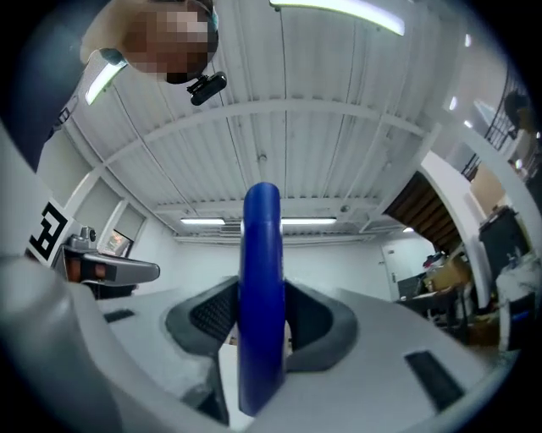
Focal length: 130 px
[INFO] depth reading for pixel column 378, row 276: 275 cm.
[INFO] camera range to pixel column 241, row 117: 131 cm.
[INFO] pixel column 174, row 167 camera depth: 194 cm.
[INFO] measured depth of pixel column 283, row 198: 251 cm.
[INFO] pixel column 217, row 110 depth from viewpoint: 111 cm.
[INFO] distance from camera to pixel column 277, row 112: 124 cm.
